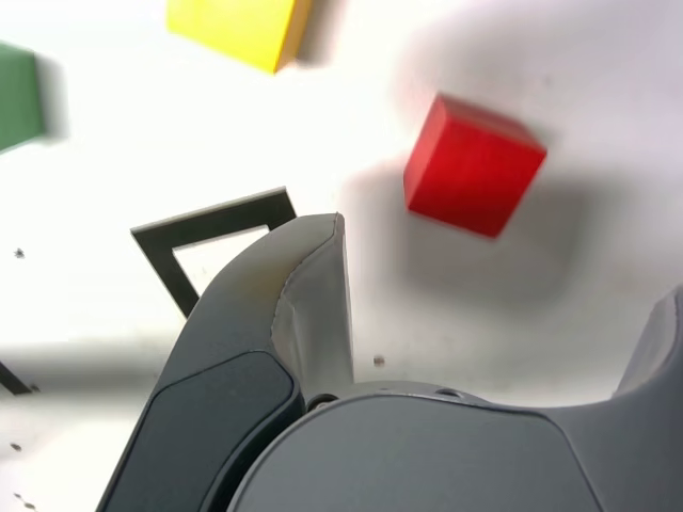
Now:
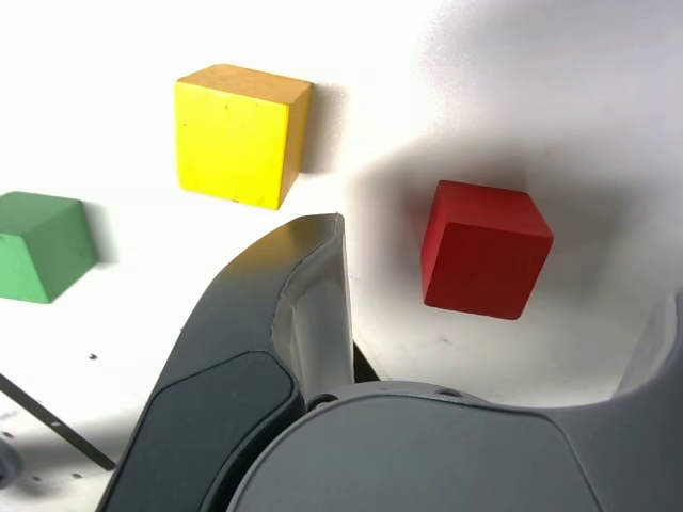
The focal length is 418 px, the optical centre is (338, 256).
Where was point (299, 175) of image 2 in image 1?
[295, 59]
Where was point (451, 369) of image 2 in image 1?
[411, 305]
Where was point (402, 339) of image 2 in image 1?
[368, 266]
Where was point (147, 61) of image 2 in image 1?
out of view
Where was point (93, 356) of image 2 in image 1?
[19, 252]
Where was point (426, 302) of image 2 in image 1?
[409, 206]
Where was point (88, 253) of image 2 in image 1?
[32, 119]
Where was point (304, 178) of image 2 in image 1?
[300, 65]
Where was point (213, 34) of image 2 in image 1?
out of view
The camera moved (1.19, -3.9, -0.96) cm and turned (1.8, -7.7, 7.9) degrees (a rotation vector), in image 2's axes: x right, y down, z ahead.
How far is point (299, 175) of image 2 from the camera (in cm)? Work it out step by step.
Same point in image 1: (295, 59)
Lens distortion: small
With the camera's turn undone = (295, 59) rotated by (-1.8, 7.7, -7.9) degrees = (326, 80)
Parallax in y = 80 - 175 = -95 px
Pixels from centre = 80 - 256 = -176 px
Depth = (focal length × move down - pixels from centre × move ahead) / parallax = (418 × (-3.9) - (-176) × (-0.96)) / (-95) = (-1630.2 - 168.96) / (-95) = -1799.16 / (-95) = 18.9 cm
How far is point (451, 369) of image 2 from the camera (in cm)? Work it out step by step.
Same point in image 1: (411, 305)
Lens distortion: small
With the camera's turn undone = (411, 305) rotated by (-1.8, 7.7, -7.9) degrees = (478, 305)
Parallax in y = 305 - 369 = -64 px
Pixels from centre = 305 - 256 = 49 px
Depth = (focal length × move down - pixels from centre × move ahead) / parallax = (418 × (-3.9) - 49 × (-0.96)) / (-64) = (-1630.2 - (-47.04)) / (-64) = -1583.16 / (-64) = 24.7 cm
